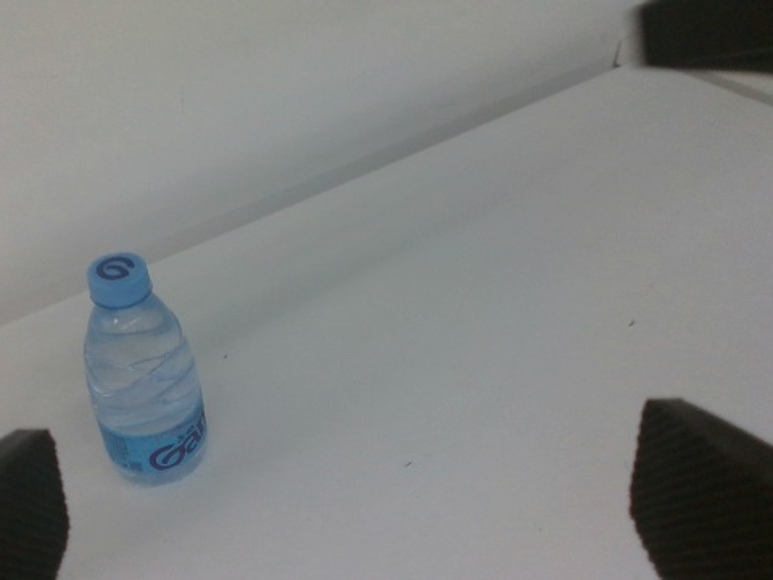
the bottle aperture needed (cm):
6
